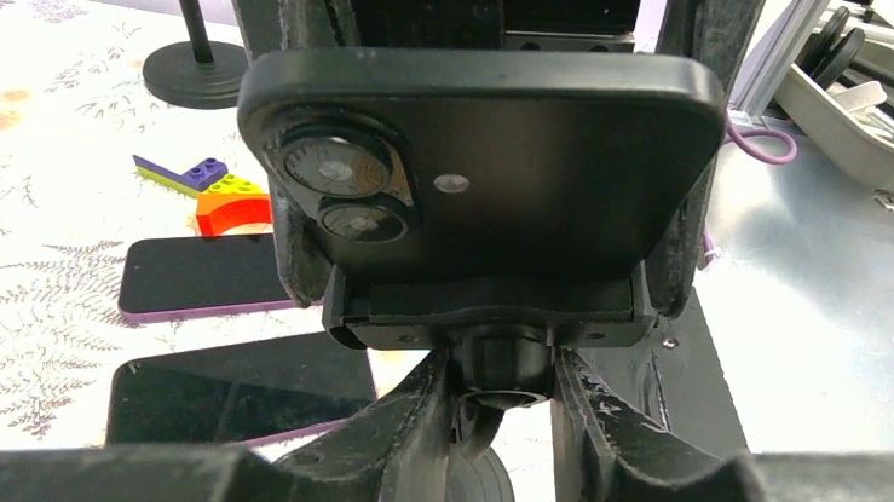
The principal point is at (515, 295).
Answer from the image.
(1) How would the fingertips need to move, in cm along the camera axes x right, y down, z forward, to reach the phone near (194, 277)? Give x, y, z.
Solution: (-22.4, -3.2, 21.4)
